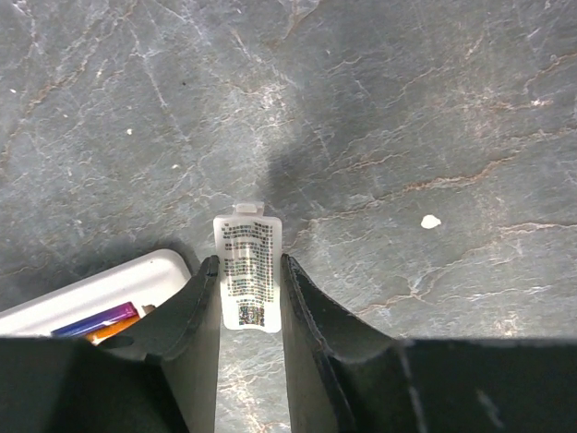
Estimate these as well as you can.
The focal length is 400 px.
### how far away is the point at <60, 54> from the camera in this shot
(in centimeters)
16.8

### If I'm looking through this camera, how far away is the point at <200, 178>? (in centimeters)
18.0

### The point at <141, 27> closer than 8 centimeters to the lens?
no

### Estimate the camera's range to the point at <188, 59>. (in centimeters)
15.9

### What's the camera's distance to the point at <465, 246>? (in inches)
6.6

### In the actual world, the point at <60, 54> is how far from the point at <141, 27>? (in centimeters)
4.3

